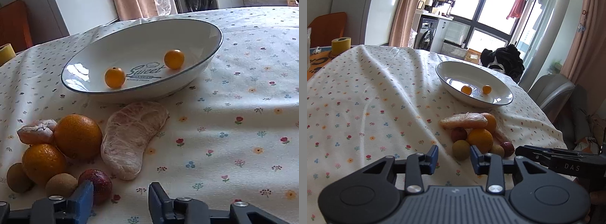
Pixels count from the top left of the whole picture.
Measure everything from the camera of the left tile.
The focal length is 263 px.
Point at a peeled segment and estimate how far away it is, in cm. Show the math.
Position in the image: (37, 131)
Endpoints: (36, 121), (37, 143)
Apparent size = √((37 − 36)² + (143 − 121)²) = 22 px
Real size ≈ 1.9 cm
Distance = focal length × real size ÷ apparent size = 263 × 1.9 ÷ 22 = 22.7 cm
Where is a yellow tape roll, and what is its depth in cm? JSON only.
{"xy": [1, 54], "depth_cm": 60.8}
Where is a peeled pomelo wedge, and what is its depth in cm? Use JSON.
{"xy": [130, 137], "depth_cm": 21.8}
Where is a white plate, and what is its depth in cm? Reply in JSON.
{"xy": [203, 30], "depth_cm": 31.3}
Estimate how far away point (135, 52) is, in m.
0.373
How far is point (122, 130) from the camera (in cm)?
22.3
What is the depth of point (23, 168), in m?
0.211
